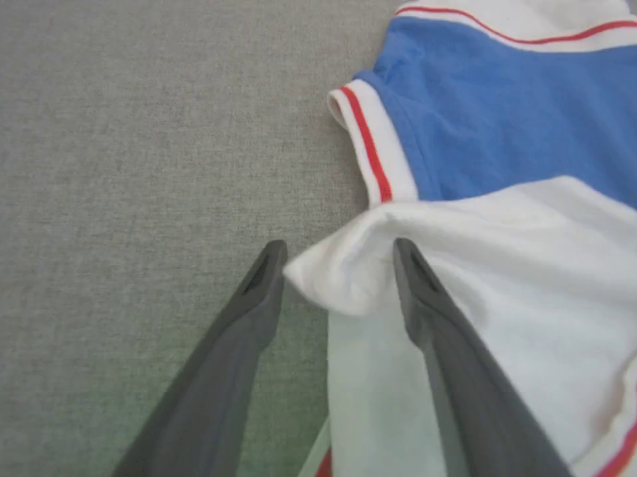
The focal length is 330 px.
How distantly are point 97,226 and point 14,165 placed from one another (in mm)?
54

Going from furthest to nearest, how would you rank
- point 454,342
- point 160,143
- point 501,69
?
point 501,69, point 160,143, point 454,342

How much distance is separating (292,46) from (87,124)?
0.105 metres

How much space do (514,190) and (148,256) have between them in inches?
5.82

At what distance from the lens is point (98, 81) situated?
15.4 cm

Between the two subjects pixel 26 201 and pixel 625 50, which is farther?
pixel 625 50

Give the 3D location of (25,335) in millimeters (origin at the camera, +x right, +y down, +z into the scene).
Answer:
(-98, 33, 108)

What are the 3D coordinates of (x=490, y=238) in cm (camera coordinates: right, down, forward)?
(6.3, 0.0, 11.6)

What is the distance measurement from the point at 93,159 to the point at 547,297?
188mm

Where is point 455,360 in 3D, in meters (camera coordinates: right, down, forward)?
(0.028, 0.025, 0.065)

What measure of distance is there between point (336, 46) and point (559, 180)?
127 millimetres

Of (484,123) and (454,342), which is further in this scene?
(484,123)

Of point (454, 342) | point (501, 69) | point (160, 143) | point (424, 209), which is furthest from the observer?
point (501, 69)

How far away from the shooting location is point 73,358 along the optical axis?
10.6 centimetres

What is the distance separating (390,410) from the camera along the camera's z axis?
4.11 inches

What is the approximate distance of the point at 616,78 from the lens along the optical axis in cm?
16.4

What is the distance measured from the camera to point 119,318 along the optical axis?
4.34 inches

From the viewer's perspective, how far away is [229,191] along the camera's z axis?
5.10 inches

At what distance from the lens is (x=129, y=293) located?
11.4 cm

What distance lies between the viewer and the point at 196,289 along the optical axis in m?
0.115

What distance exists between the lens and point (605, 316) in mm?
114

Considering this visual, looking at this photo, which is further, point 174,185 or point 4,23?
point 4,23

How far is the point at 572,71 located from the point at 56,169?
0.260 metres
